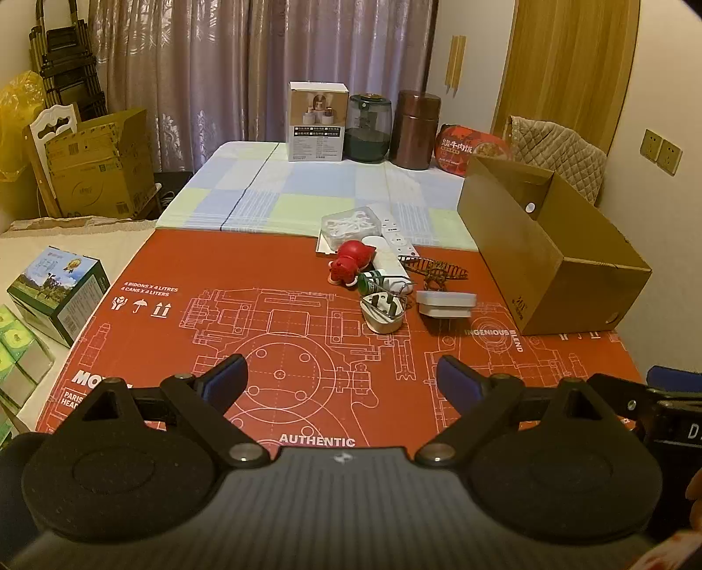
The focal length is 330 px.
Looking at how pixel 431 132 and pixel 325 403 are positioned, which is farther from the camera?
pixel 431 132

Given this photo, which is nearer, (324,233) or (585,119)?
(324,233)

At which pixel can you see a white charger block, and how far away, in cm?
[445, 303], 35.7 cm

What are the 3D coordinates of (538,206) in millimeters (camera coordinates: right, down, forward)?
(422, -160, 619)

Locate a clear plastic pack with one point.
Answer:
(348, 224)

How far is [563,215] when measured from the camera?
53.8 centimetres

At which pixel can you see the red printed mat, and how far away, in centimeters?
(263, 262), 45.5 centimeters

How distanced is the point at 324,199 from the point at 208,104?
3.709ft

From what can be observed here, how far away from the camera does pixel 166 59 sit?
1.115 meters

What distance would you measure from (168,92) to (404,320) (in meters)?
1.574

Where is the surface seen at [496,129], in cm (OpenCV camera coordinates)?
(40.0, -39.9, 74.2)

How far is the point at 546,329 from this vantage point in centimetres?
38.9

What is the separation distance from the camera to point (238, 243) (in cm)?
48.1

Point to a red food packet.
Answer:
[471, 147]

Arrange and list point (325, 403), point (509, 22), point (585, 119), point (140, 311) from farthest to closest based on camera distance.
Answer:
point (585, 119)
point (509, 22)
point (140, 311)
point (325, 403)

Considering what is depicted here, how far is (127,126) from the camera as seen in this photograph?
868 millimetres

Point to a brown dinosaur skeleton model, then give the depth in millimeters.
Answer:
[436, 269], 477 millimeters

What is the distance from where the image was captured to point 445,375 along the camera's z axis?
12.7 centimetres

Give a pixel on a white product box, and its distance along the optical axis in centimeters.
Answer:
(316, 123), 67.4 centimeters

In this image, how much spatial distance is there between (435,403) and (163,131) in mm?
1708

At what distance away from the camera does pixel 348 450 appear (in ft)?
0.201

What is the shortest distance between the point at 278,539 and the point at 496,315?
43.7 cm

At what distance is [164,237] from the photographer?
48.0cm
